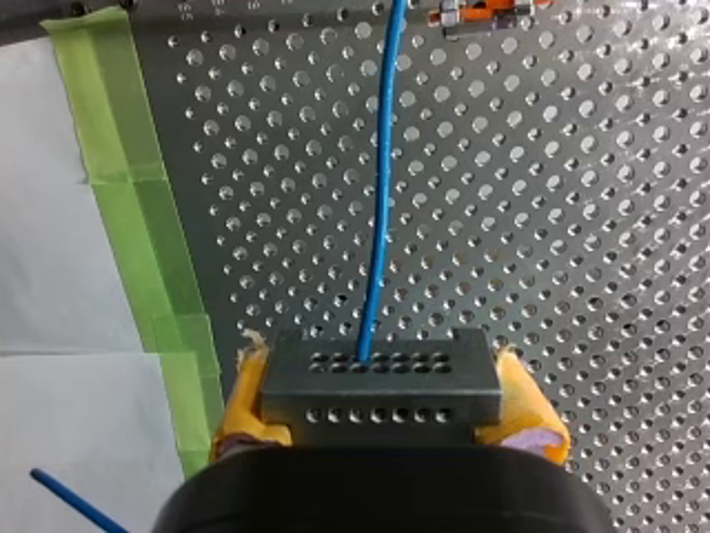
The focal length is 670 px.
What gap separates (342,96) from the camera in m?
0.394

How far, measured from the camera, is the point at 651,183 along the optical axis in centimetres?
39.0

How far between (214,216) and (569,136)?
0.222 m

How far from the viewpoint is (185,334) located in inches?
18.08

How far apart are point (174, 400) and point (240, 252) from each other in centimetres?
12.6

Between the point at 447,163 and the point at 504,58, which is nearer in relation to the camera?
the point at 504,58

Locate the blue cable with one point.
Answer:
(378,223)

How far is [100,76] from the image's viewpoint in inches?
16.03

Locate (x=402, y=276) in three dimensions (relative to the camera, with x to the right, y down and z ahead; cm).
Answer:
(3.1, 0.6, 42.6)

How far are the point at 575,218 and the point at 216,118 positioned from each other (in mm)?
225

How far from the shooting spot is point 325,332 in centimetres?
44.6

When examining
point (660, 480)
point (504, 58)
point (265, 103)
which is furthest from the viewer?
point (660, 480)

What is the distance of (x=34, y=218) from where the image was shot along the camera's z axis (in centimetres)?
44.4

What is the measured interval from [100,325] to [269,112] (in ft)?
0.631

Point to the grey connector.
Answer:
(380, 376)

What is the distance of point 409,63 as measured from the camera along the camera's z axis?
1.260ft

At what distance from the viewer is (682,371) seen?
0.428 metres

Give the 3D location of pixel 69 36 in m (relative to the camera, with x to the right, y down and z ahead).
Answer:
(-0.167, -0.135, 0.402)

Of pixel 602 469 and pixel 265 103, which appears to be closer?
pixel 265 103
